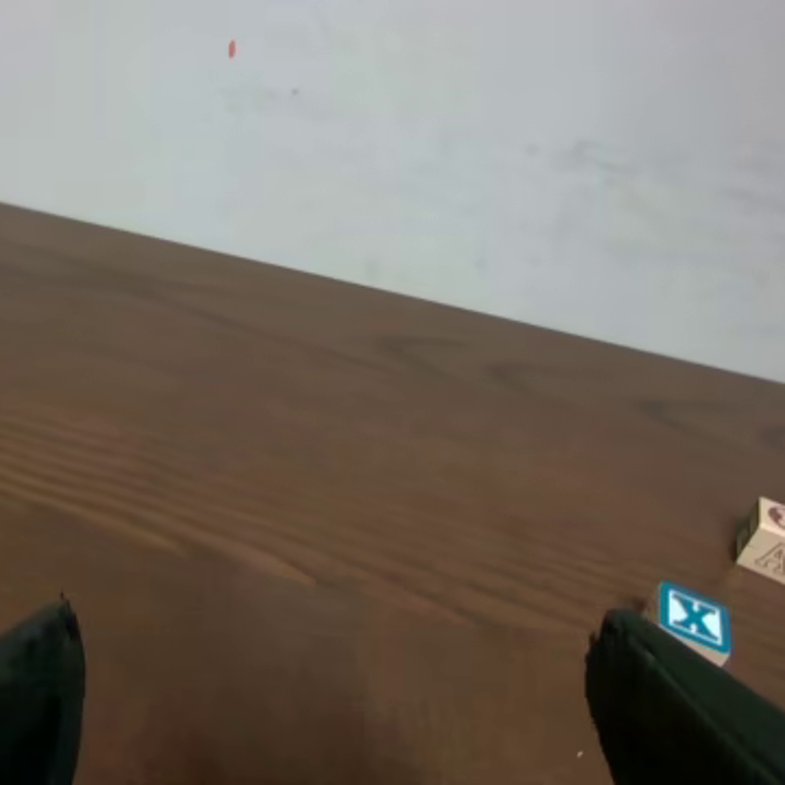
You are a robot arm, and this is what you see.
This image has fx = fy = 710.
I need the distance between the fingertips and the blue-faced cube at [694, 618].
264 millimeters
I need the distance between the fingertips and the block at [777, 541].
361 millimeters
